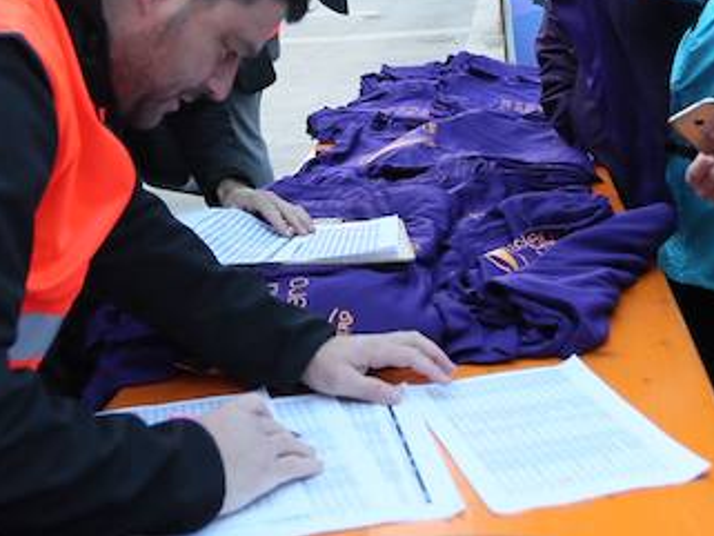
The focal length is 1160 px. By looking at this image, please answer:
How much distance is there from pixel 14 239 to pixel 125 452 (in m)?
0.26

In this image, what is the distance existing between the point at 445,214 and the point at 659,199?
1.58 ft

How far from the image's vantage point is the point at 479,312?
5.95ft

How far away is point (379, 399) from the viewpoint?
157cm

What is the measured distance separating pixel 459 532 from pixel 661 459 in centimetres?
28

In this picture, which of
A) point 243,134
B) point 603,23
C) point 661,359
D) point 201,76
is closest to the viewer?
point 201,76

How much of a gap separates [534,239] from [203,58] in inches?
38.1

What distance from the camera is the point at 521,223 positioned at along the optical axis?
2189 millimetres

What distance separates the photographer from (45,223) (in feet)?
3.89

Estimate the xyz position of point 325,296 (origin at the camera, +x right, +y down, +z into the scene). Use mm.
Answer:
(-48, 43, 1846)

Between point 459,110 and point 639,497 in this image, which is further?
point 459,110

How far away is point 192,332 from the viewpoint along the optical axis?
64.2 inches

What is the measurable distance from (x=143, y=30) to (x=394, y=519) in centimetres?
60

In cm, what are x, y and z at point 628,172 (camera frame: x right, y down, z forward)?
(58, -21, 246)

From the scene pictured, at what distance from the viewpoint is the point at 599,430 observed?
1.46 metres

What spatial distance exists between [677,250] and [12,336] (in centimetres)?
170

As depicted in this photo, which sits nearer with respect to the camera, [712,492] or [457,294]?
[712,492]

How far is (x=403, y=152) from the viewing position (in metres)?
2.96

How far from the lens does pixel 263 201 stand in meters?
2.39

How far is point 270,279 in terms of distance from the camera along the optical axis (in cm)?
194

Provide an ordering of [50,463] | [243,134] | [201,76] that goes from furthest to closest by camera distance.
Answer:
[243,134], [201,76], [50,463]

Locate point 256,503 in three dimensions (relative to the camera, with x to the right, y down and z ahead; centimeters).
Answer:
(-11, 26, 131)

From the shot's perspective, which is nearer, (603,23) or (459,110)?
(603,23)
